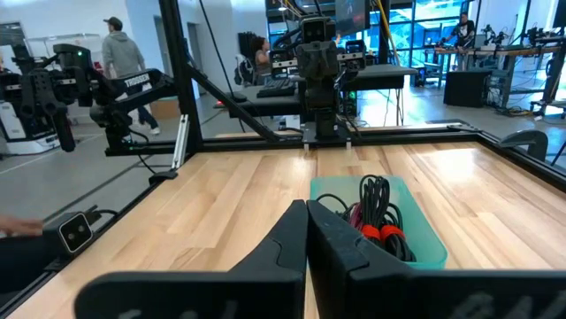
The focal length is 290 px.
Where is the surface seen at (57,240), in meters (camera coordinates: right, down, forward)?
(-0.297, 0.104, 0.375)

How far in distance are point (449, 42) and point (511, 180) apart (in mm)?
5183

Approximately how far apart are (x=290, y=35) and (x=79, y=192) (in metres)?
2.867

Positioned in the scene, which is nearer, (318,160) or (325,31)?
(325,31)

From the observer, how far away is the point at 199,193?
554mm

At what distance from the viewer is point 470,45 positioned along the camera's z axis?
4.461 metres

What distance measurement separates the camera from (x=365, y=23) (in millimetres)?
1003

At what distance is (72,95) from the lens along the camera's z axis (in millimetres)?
670

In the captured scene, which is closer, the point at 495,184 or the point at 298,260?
the point at 298,260

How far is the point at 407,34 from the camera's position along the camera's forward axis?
4.596 metres

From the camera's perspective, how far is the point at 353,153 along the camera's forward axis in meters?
0.686

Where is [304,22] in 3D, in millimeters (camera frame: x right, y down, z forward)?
(44, -270, 554)

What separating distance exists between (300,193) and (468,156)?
390 mm

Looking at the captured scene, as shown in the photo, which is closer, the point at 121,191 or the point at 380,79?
the point at 380,79

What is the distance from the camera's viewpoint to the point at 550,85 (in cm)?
389.8

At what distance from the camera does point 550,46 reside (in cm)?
375.2

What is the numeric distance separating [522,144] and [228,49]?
488.0 centimetres

